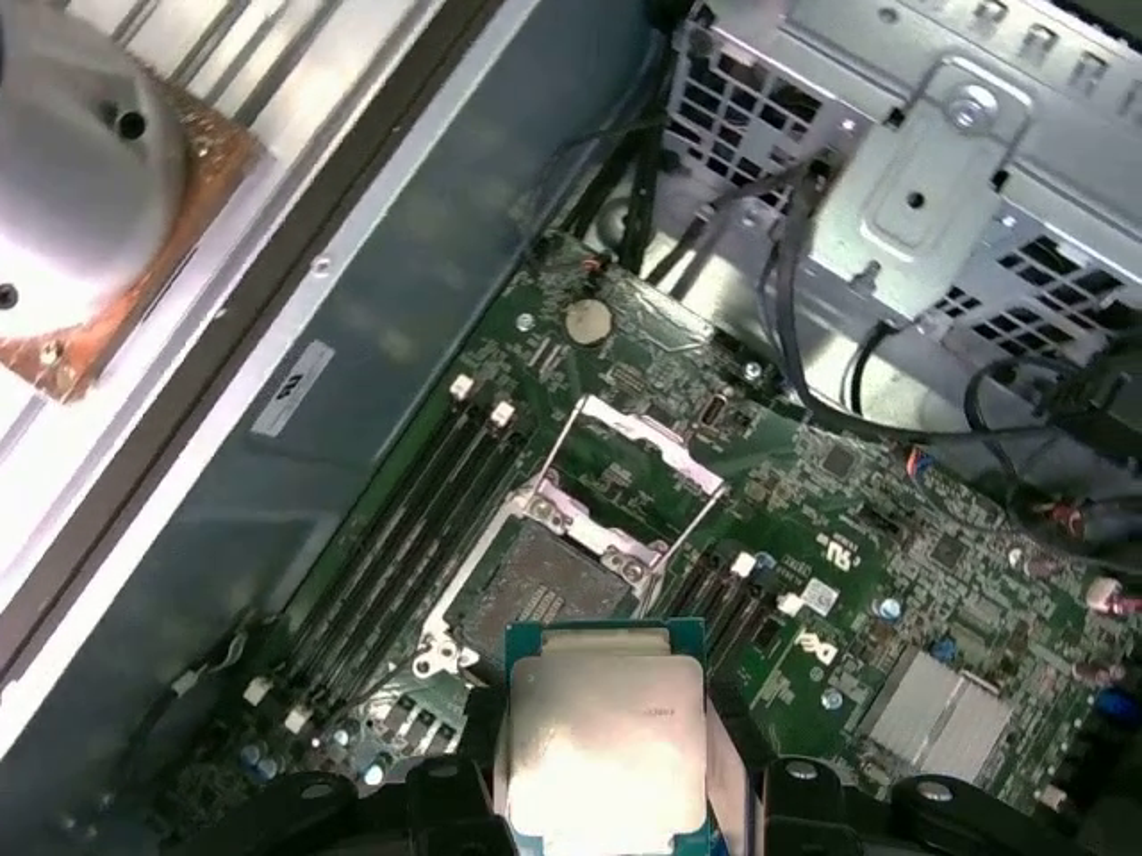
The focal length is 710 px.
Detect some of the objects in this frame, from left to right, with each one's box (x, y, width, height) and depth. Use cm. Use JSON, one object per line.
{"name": "copper mounting plate", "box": [0, 80, 259, 323], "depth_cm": 32.4}
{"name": "green motherboard", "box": [161, 235, 972, 596], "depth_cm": 30.5}
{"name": "black RAM slot", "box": [293, 410, 166, 246], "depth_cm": 29.8}
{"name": "black RAM slot", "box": [294, 410, 191, 266], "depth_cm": 30.1}
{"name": "black RAM slot", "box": [310, 423, 186, 265], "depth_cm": 30.1}
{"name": "black RAM slot", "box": [346, 435, 177, 262], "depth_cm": 29.7}
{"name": "black cable", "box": [616, 45, 62, 231], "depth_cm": 32.5}
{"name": "perforated metal drive cage", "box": [667, 0, 475, 366], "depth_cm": 23.3}
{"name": "black cable", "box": [774, 173, 282, 273], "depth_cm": 24.7}
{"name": "black cable", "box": [848, 319, 53, 97], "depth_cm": 31.3}
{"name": "silver heatsink", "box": [862, 649, 150, 134], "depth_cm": 28.0}

